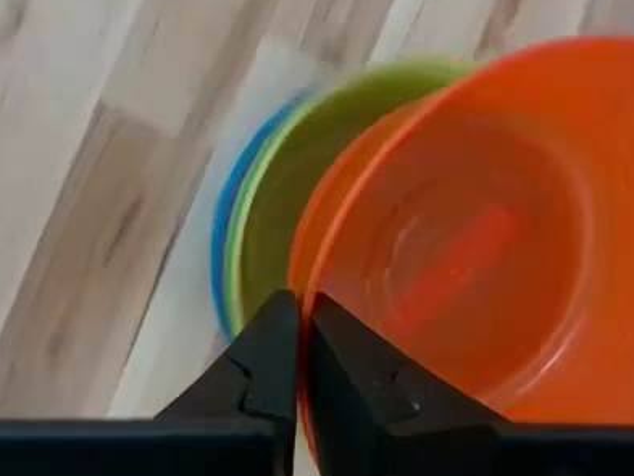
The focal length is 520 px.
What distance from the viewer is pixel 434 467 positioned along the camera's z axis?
0.046m

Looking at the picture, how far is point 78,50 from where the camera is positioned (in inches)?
6.64

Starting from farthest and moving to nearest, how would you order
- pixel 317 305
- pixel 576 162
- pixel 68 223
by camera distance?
pixel 68 223, pixel 576 162, pixel 317 305

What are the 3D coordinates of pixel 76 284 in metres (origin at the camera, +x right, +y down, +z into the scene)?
(-0.084, 0.016, 0.175)

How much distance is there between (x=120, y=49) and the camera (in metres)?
0.174

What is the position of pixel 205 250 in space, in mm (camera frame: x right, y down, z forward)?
(-42, 5, 193)

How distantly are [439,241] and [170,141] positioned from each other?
3.93 inches

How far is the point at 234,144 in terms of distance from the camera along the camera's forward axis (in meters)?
0.194

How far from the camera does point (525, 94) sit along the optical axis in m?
0.135

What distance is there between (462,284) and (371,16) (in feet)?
0.392

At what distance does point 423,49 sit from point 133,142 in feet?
0.417

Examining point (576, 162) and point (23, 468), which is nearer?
point (23, 468)

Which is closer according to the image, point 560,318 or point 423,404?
point 423,404

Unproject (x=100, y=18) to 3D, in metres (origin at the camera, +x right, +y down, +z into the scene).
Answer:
(-0.074, -0.076, 0.171)

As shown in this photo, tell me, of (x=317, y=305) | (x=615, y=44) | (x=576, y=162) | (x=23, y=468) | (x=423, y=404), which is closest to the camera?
(x=23, y=468)

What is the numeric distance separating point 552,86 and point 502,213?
0.124 feet

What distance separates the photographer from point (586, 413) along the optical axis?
157 millimetres

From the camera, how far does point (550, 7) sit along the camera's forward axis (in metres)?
0.250

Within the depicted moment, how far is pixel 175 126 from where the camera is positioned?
0.604 feet

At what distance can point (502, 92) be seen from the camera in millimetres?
134

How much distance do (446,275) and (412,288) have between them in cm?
1.1

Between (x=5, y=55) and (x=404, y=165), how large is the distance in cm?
13.3

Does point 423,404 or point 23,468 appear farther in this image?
point 423,404
